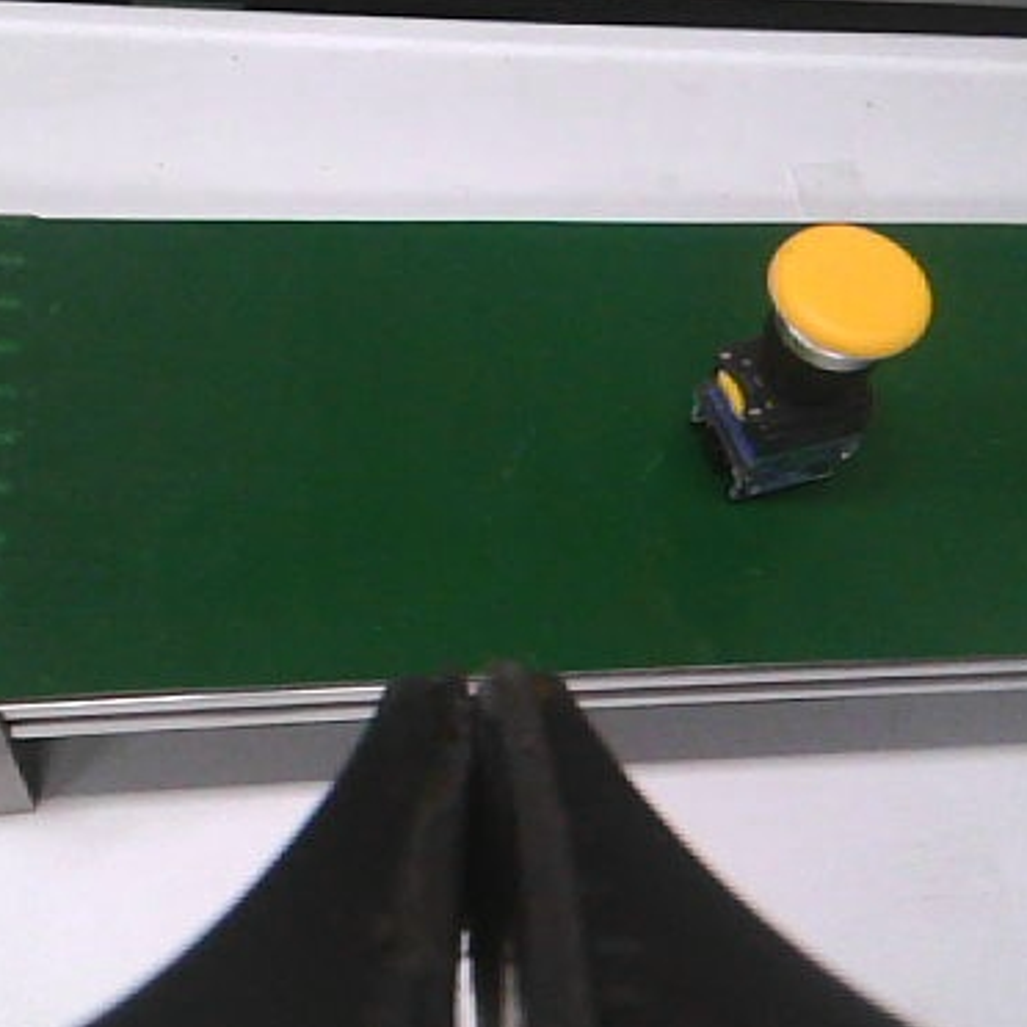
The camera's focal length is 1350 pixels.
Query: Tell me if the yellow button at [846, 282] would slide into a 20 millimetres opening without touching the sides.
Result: No.
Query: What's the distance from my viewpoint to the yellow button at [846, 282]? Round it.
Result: 32 centimetres.
